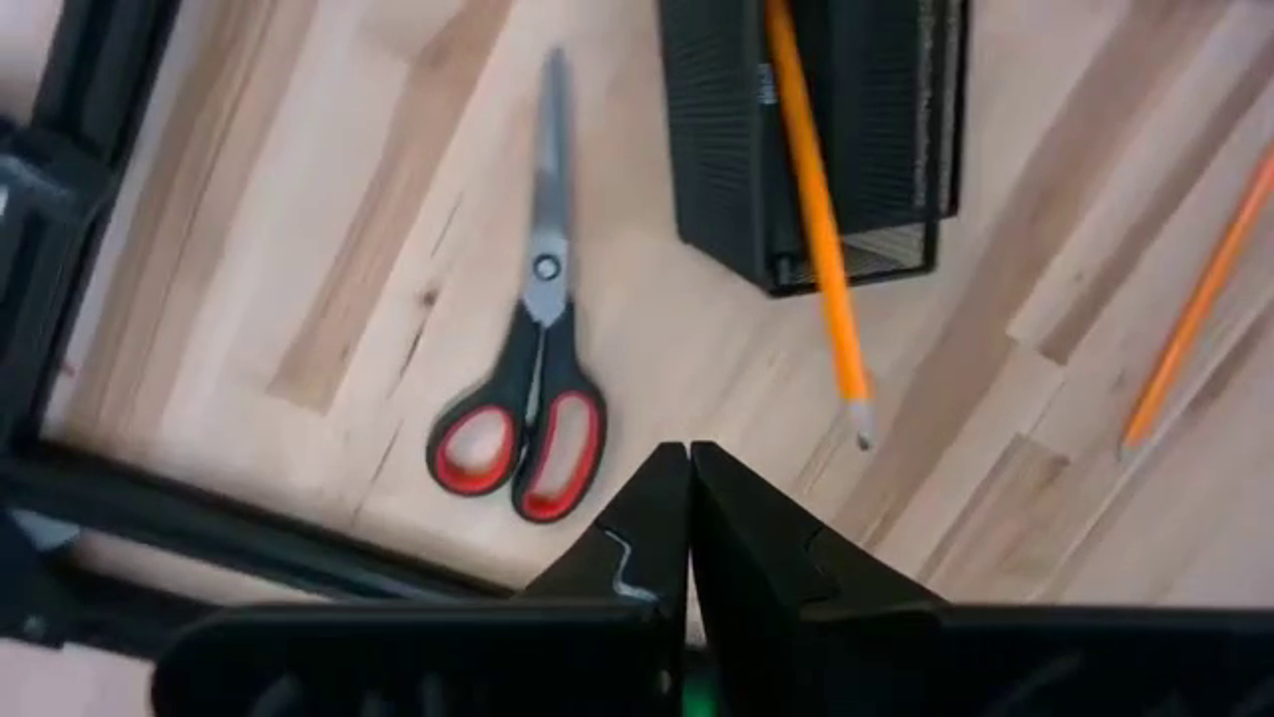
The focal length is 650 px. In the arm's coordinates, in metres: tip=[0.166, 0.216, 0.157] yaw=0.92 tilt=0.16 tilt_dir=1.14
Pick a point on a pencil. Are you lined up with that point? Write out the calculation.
Pencil: at (793, 96)
Where the gripper would land: (602, 286)
Error right in the image: about 0.053 m
Error up in the image: about 0.069 m
Image right, in the arm's axes = (cos(yaw), sin(yaw)) = (cos(0.92), sin(0.92)) = (0.606, 0.796)
Image up, in the arm's axes = (-sin(yaw), cos(yaw)) = (-0.796, 0.606)
Move = error right * image right + error up * image up = 0.053 * (0.606, 0.796) + 0.069 * (-0.796, 0.606) = (-0.023, 0.084) m
Goal = tip + move = (0.166, 0.216) + (-0.023, 0.084) = (0.143, 0.300) m
Distance to move = sqrt((-0.023)^2 + 0.084^2) = 0.087 m
Lined up (within 0.02 m)? 0.087 >= 0.02, so no
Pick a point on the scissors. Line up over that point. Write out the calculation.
Scissors: at (538, 385)
Where the gripper would land: (602, 286)
Error right in the image: about -0.029 m
Error up in the image: about -0.041 m
Image right, in the arm's axes = (cos(yaw), sin(yaw)) = (cos(0.92), sin(0.92)) = (0.606, 0.796)
Image up, in the arm's axes = (-sin(yaw), cos(yaw)) = (-0.796, 0.606)
Move = error right * image right + error up * image up = -0.029 * (0.606, 0.796) + (-0.041) * (-0.796, 0.606) = (0.015, -0.048) m
Goal = tip + move = (0.166, 0.216) + (0.015, -0.048) = (0.181, 0.168) m
Distance to move = sqrt(0.015^2 + (-0.048)^2) = 0.050 m
Already lined up (within 0.02 m)? 0.050 >= 0.02, so no
